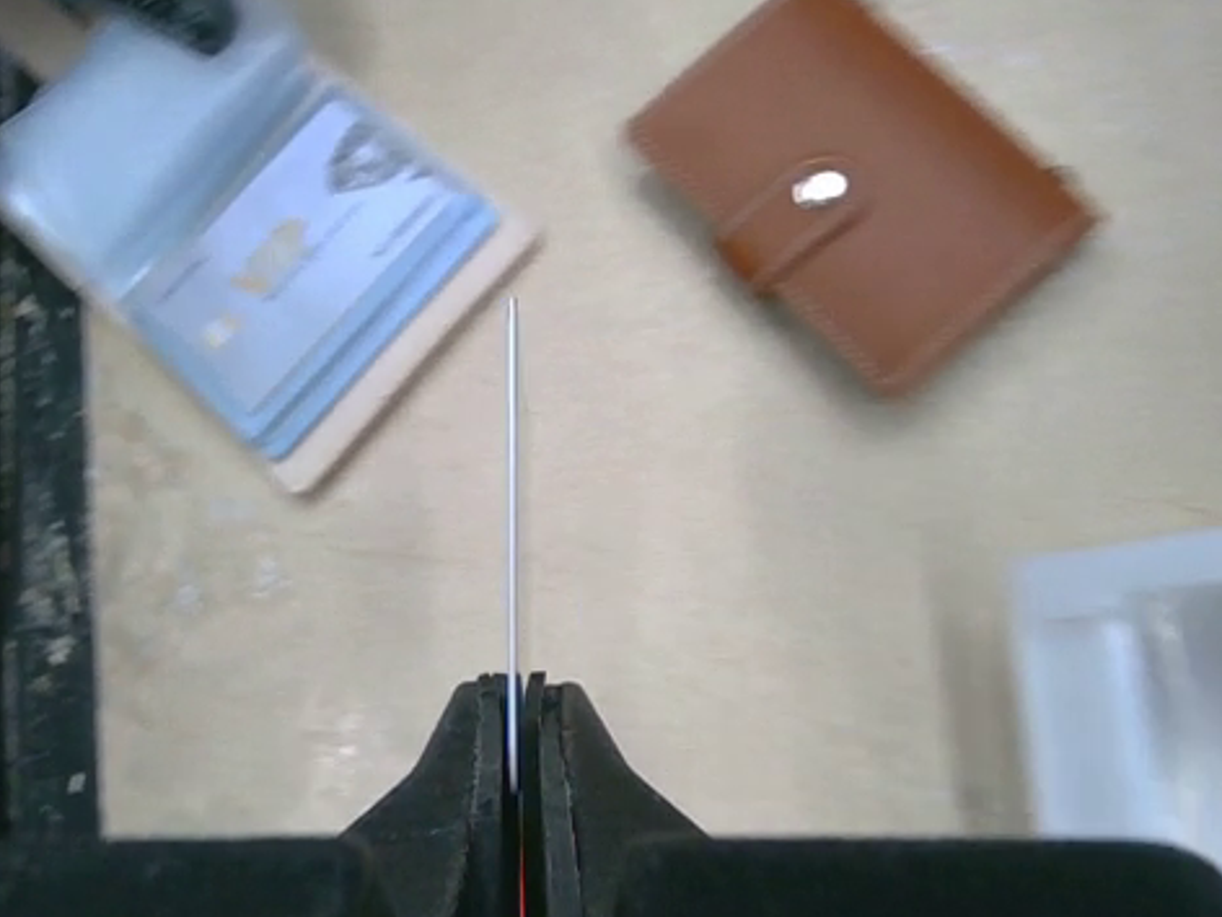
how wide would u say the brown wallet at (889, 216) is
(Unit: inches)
Roughly 4.1 inches.
